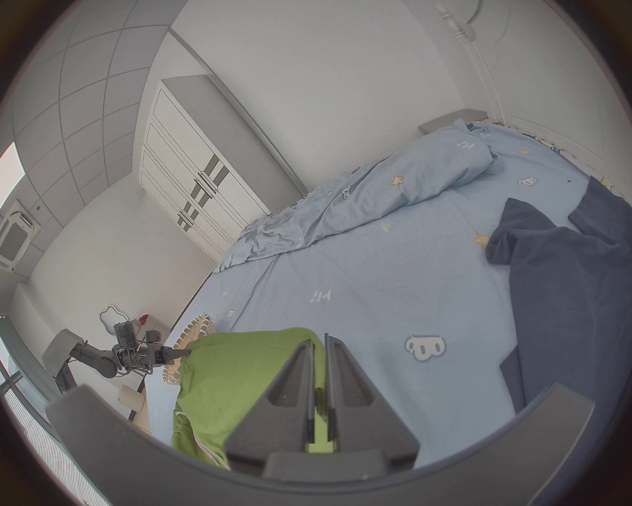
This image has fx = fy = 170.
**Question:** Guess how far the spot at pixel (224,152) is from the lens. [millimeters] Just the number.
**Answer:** 1065

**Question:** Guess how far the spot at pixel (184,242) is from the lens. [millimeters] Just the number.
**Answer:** 2193

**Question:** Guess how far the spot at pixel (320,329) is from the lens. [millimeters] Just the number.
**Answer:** 302

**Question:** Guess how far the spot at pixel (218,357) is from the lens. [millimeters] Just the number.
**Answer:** 276

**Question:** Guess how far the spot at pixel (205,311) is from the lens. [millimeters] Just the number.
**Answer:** 748

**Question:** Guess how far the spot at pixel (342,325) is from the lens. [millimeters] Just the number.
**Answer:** 282

